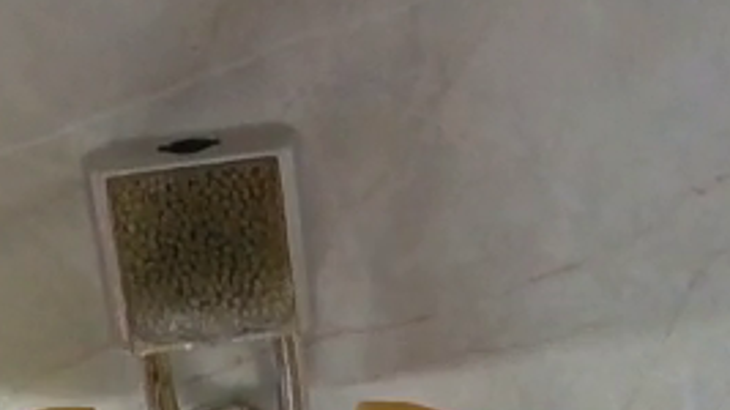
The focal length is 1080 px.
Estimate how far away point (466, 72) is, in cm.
9.4
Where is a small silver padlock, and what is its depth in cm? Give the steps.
Location: (195, 209)
Edge pixels: (116, 318), (301, 296)
Size in the image = √((301 - 116)² + (318 - 296)²) = 186 px
True size ≈ 1.6 cm
Depth = focal length × true size / size in the image = 1080 × 1.6 / 186 = 9.3 cm
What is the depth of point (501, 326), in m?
0.101
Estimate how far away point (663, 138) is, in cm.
9.6
